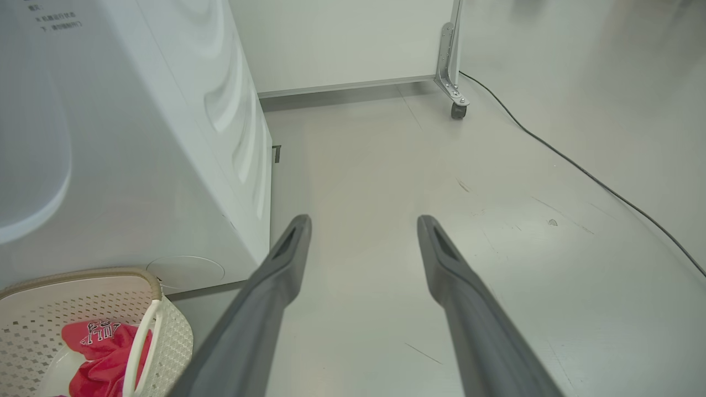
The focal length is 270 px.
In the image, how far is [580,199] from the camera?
595 mm

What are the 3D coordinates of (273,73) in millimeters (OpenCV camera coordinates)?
(-241, -381, 849)

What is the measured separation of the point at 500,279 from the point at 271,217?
1.617 ft

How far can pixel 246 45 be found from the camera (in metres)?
0.79

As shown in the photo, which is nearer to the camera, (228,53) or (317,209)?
(228,53)

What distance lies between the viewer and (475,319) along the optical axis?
67 millimetres

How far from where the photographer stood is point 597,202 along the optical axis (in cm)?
58.5

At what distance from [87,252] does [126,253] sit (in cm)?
4.4

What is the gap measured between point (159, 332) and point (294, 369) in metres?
0.20

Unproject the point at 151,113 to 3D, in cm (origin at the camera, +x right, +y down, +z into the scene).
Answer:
(-18.2, -7.7, 24.5)

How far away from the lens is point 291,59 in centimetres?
83.0

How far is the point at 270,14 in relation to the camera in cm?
74.2

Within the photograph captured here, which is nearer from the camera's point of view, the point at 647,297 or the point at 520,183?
the point at 647,297

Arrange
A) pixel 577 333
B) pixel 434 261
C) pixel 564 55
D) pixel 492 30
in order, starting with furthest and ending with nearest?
pixel 492 30
pixel 564 55
pixel 577 333
pixel 434 261

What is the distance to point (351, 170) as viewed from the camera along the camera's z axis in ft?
2.38

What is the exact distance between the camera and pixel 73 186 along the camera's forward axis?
0.27 m

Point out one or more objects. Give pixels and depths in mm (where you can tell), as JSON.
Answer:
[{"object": "black cable", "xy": [581, 168]}, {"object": "pale wall", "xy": [343, 37], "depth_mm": 810}, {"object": "small caster wheel", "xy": [457, 109], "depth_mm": 837}]

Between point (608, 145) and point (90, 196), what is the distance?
3.576ft
